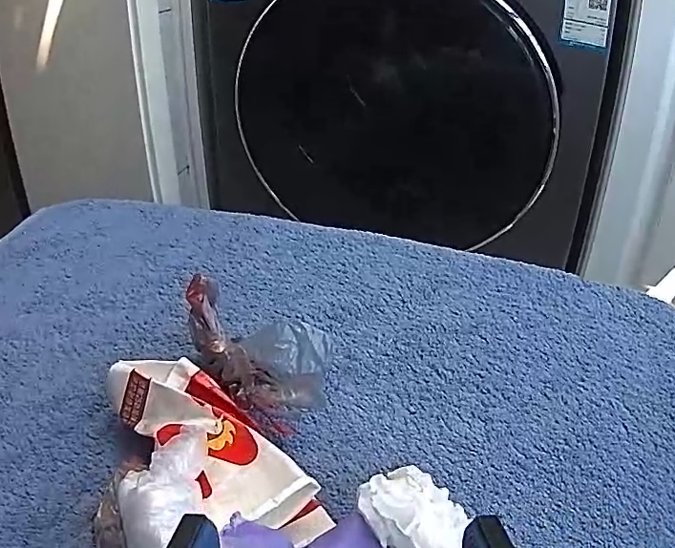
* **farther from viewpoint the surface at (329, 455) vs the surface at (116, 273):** the surface at (116, 273)
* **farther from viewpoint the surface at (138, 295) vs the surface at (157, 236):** the surface at (157, 236)
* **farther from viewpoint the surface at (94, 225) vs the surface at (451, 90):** the surface at (451, 90)
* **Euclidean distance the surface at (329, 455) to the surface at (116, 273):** 23.7 cm
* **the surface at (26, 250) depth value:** 46.3 cm
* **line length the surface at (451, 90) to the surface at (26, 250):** 57.4 cm
